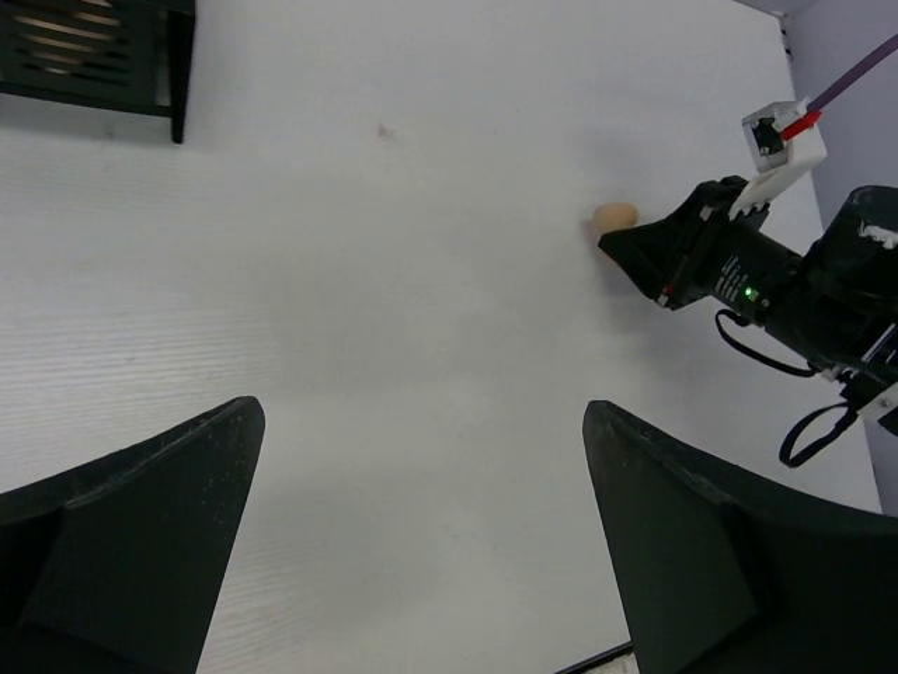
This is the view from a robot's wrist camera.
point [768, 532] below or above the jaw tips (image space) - below
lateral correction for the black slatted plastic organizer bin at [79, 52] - 18.3cm left
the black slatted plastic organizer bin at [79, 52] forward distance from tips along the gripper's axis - 21.1cm
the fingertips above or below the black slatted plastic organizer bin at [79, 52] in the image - below
